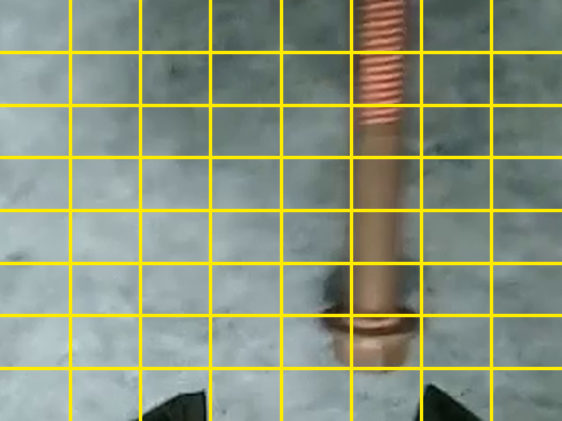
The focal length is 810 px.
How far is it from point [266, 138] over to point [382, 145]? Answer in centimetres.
2.3 centimeters
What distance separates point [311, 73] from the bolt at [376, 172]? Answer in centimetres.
2.2 centimeters
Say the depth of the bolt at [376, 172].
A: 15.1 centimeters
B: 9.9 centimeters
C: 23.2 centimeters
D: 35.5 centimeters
A
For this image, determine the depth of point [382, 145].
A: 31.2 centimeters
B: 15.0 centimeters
B
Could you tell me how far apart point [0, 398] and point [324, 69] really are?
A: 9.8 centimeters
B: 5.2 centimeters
A
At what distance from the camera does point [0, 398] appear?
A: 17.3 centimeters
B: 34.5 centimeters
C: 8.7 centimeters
A
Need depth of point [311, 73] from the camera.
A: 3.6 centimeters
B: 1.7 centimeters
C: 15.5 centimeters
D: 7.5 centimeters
C
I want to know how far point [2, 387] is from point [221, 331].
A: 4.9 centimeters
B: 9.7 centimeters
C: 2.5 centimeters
A
